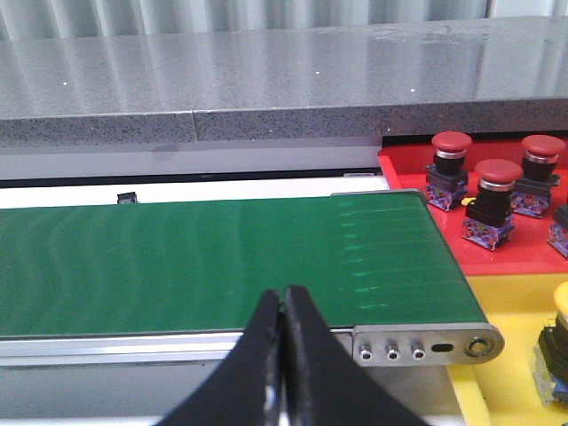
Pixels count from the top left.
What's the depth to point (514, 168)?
approximately 0.375 meters
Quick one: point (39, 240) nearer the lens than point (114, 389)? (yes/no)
no
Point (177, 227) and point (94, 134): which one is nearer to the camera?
point (177, 227)
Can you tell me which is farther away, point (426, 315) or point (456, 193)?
point (456, 193)
